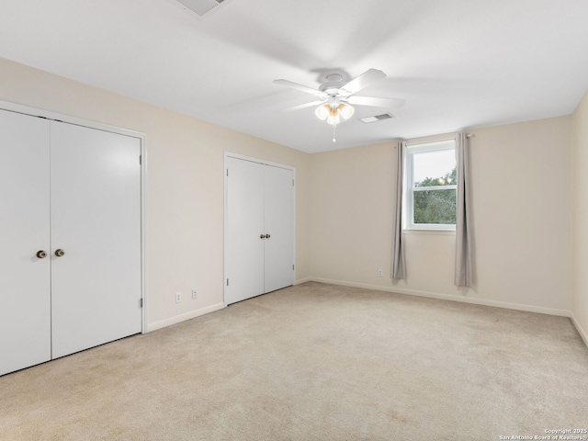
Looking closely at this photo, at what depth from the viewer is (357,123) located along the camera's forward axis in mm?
4199

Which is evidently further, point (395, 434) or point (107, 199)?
point (107, 199)

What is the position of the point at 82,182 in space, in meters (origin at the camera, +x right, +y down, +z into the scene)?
(-1.97, -0.35, 2.91)

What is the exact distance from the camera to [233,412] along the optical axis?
199cm

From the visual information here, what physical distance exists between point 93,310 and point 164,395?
1.36 meters

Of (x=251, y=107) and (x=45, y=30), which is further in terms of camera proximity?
(x=251, y=107)

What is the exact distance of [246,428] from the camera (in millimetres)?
1831

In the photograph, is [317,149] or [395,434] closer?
[395,434]

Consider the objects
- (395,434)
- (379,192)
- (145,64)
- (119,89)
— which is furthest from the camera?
(379,192)

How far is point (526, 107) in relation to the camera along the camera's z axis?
3605mm

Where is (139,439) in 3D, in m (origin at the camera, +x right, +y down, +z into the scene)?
(-0.86, 1.21, 1.73)

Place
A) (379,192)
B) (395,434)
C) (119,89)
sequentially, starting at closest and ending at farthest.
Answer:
(395,434), (119,89), (379,192)

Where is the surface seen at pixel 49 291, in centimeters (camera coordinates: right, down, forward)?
(-212, 62, 270)

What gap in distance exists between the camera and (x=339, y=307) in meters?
4.34

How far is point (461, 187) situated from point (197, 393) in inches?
162

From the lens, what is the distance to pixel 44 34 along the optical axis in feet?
7.09

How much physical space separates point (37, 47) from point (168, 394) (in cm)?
271

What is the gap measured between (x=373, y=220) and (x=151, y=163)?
140 inches

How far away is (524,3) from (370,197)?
3.66 metres

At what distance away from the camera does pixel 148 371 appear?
2.51 metres

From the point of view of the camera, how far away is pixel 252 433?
1.79m

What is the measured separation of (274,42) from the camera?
89.0 inches

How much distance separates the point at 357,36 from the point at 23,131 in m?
2.75
